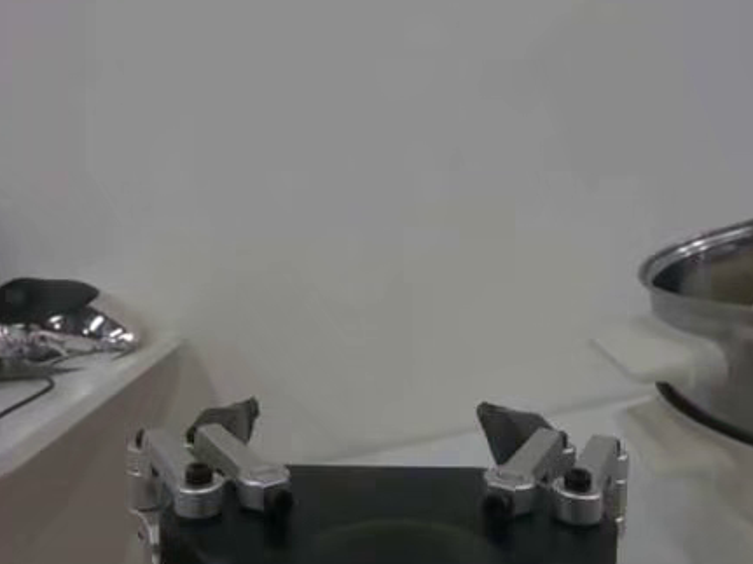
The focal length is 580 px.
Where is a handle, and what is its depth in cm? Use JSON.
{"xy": [659, 355], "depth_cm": 31.1}
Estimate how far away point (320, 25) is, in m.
0.653
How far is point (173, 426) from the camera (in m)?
0.745
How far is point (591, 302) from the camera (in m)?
0.669
